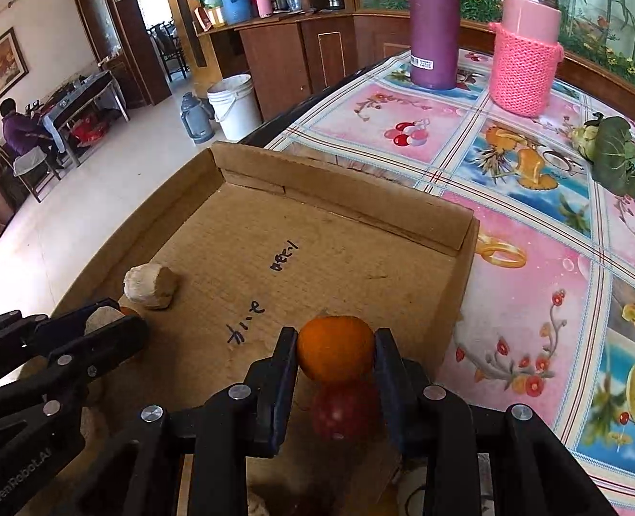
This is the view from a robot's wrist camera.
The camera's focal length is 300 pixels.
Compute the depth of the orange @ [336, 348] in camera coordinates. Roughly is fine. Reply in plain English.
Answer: Maybe 10 cm.
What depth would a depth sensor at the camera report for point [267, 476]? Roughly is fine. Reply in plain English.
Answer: Somewhere near 11 cm.
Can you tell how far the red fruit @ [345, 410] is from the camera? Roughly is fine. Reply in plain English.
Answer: Looks like 10 cm.
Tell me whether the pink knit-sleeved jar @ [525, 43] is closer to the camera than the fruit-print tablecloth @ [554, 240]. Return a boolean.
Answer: False
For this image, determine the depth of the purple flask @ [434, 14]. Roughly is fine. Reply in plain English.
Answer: Close to 23 cm.
